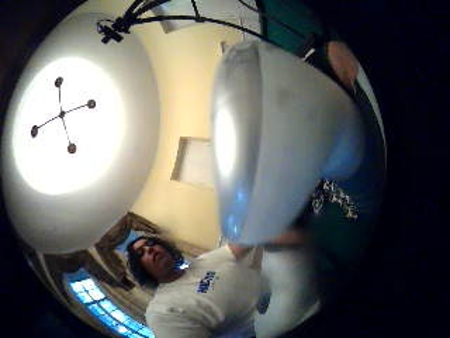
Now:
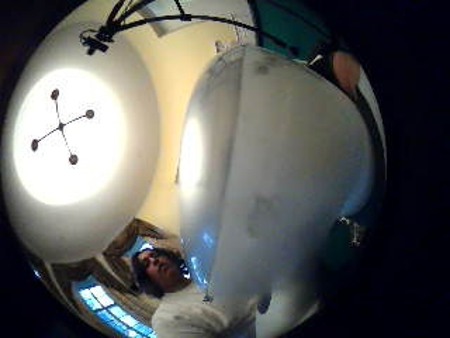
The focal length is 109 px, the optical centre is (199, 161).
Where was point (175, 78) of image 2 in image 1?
[177, 72]
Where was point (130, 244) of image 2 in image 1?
[122, 237]
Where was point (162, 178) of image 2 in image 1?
[158, 171]
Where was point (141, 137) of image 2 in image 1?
[140, 129]
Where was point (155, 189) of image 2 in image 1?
[151, 182]
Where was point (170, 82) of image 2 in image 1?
[173, 76]
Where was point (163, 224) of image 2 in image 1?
[156, 219]
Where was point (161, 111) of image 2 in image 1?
[161, 105]
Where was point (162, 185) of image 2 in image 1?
[158, 178]
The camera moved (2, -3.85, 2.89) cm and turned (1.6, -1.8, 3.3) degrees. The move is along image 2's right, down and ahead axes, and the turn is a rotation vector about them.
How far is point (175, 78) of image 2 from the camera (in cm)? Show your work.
Same point in image 1: (177, 72)
Lens distortion: too large to triangulate
Depth: about 270.0 cm
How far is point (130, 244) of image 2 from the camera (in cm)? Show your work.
Same point in image 1: (122, 237)
Lens distortion: too large to triangulate
Depth: about 200.6 cm
